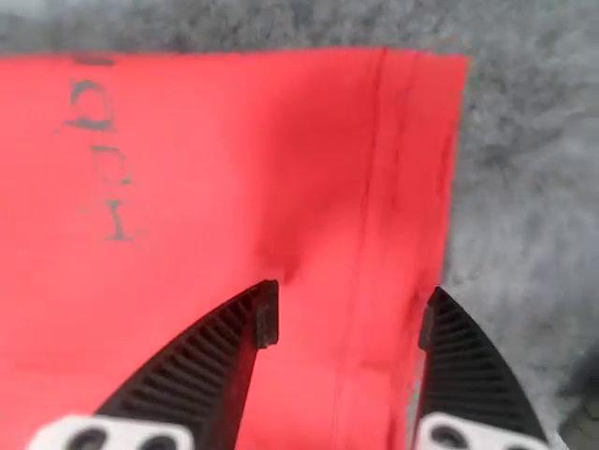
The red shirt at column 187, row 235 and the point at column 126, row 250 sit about 0.8 inches from each other.
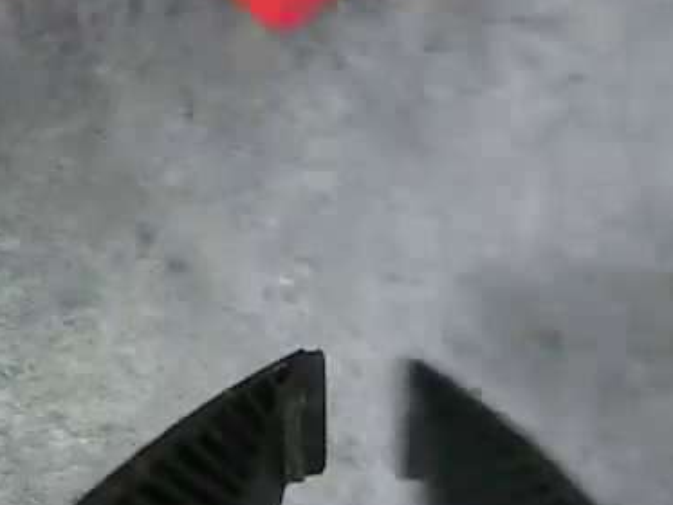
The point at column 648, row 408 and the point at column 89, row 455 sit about 5.6 inches from each other.
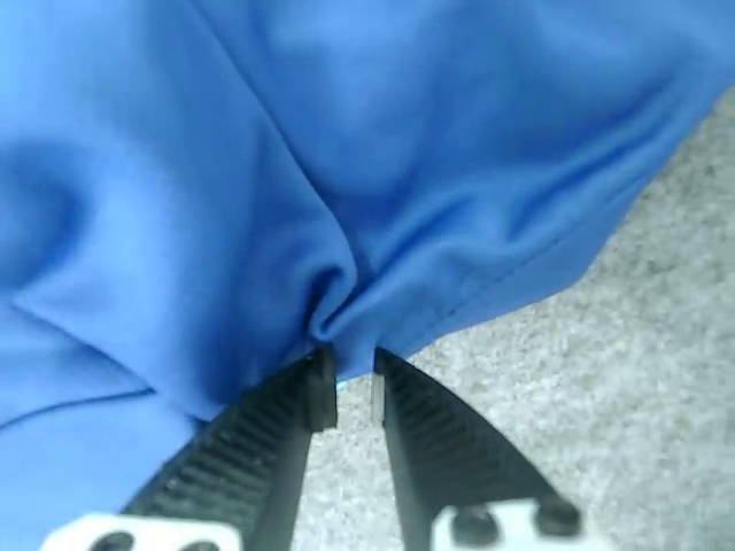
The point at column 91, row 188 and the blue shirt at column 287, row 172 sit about 1.6 inches from each other.
